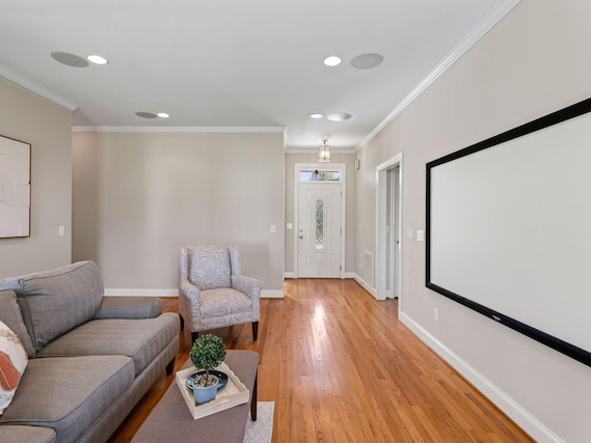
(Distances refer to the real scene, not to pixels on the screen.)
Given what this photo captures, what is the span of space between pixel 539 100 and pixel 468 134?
2.07 ft

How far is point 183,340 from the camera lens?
298 cm

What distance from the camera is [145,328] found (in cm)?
203

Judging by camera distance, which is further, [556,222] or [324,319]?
[324,319]

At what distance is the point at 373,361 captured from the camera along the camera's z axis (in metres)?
2.67

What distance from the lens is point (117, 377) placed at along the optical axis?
1.51 m

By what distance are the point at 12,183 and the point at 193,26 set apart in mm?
2334

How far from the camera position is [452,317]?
2.59 meters

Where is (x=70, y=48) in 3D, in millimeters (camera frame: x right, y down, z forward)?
(-1850, -1422, 2382)

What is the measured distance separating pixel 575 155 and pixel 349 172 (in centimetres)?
475

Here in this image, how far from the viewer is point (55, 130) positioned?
132 inches

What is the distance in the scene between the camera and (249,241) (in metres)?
4.58

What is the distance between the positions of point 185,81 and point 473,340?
3.44 m

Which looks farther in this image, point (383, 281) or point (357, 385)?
point (383, 281)

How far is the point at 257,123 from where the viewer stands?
4.34 m

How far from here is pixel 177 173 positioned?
4.54 m

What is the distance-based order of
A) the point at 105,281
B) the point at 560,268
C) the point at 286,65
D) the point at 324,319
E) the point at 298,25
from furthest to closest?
1. the point at 105,281
2. the point at 324,319
3. the point at 286,65
4. the point at 298,25
5. the point at 560,268

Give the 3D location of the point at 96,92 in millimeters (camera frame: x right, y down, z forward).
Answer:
(-2218, -1430, 3237)

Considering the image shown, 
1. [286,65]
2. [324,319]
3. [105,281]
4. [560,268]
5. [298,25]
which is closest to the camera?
[560,268]

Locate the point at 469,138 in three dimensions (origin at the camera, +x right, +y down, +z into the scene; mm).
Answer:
(1333, -638, 2348)

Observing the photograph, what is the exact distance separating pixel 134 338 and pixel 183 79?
2.42m

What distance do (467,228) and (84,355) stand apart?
273 cm

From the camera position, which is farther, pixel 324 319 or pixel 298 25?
pixel 324 319
